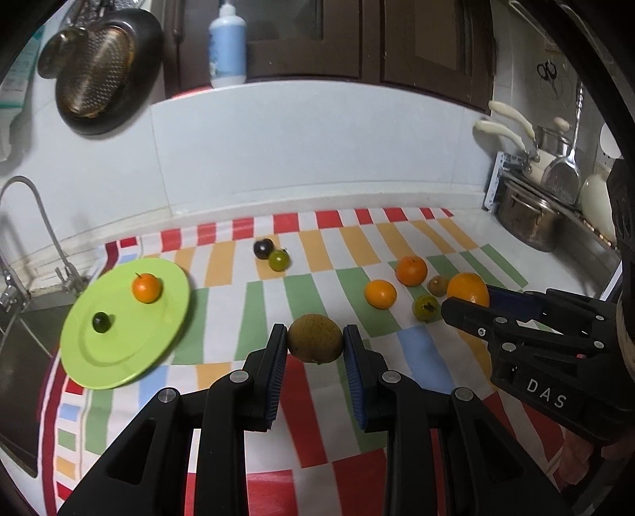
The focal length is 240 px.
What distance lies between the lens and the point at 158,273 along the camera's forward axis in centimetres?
29.7

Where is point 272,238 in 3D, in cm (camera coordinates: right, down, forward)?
(-6.9, -5.1, 39.0)

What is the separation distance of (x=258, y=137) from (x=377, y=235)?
0.836ft

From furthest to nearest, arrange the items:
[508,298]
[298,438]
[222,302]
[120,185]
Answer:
[120,185], [222,302], [298,438], [508,298]

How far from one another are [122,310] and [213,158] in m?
0.271

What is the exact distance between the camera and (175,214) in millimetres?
379

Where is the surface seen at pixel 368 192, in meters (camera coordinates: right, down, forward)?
(0.102, -0.146, 0.438)

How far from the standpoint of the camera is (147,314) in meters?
0.251

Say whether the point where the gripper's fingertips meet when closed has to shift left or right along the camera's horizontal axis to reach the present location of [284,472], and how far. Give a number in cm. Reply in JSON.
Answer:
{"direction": "left", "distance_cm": 2.3}

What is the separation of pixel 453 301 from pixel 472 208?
1.702ft

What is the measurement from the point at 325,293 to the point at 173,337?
0.182m

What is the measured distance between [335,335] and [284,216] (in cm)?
33.8

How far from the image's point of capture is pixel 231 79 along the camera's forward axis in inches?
10.89

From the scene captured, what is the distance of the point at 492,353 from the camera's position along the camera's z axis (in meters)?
0.090

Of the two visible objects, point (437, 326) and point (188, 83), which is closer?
point (437, 326)

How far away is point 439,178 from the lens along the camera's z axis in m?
0.463

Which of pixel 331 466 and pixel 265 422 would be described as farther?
pixel 331 466

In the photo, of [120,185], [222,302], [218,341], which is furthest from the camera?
[120,185]

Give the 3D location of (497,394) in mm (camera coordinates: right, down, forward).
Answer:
(186, 127, 172)

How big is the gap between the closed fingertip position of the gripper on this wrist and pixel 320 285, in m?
0.176

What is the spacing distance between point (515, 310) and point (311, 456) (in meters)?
0.187

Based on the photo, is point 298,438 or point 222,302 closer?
point 298,438

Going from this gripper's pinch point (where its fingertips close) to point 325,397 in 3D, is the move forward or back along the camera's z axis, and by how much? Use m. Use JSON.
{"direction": "forward", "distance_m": 0.061}

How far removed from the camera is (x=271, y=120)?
328 millimetres

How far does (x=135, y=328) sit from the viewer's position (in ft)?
0.767

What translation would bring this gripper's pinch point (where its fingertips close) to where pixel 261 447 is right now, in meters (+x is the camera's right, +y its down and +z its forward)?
(-0.042, 0.108, 0.024)

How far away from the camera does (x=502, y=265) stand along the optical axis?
1.079ft
